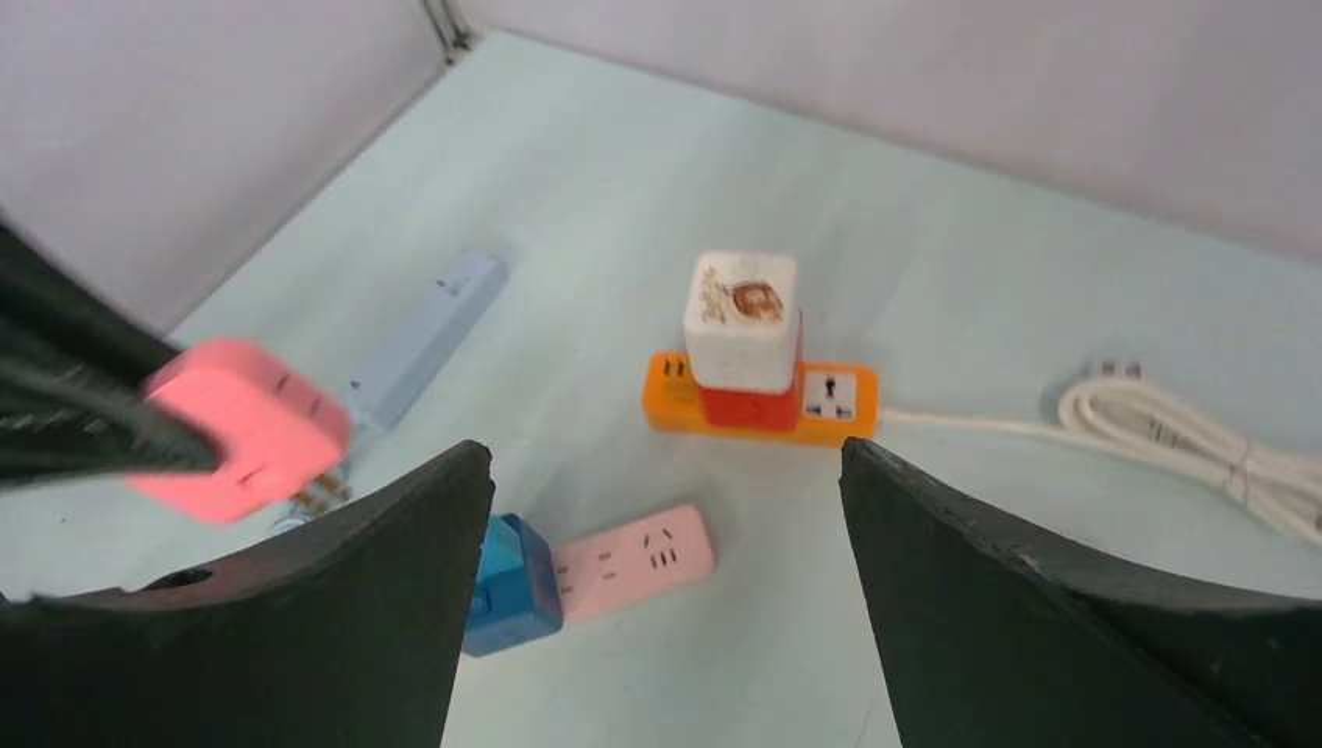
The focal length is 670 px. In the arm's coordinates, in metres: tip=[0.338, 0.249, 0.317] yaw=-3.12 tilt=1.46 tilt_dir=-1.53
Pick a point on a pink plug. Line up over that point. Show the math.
Pink plug: at (226, 388)
Going straight down, the gripper lands at: (757, 673)
Offset right in the image ≈ -0.133 m
Offset up in the image ≈ 0.037 m
Image right, in the arm's axes = (cos(yaw), sin(yaw)) = (cos(-3.12), sin(-3.12)) = (-1.000, -0.022)
Image up, in the arm's axes = (-sin(yaw), cos(yaw)) = (0.022, -1.000)
Move = offset right × image right + offset up × image up = -0.133 × (-1.000, -0.022) + 0.037 × (0.022, -1.000) = (0.134, -0.034) m
Target = tip + move = (0.338, 0.249) + (0.134, -0.034) = (0.472, 0.215) m
Length of the move = √(0.134² + (-0.034)²) = 0.138 m
Lined up before the move (within 0.02 m)? 0.138 ≥ 0.02, so no
